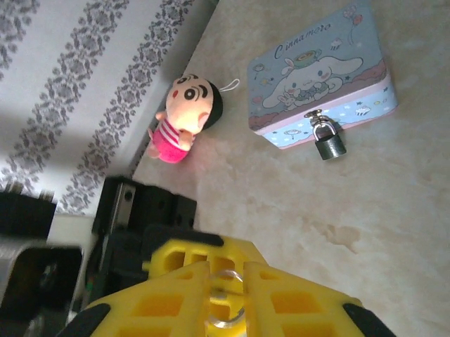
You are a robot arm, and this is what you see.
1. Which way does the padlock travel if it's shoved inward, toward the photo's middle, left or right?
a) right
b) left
b) left
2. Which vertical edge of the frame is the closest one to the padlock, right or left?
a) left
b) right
b) right
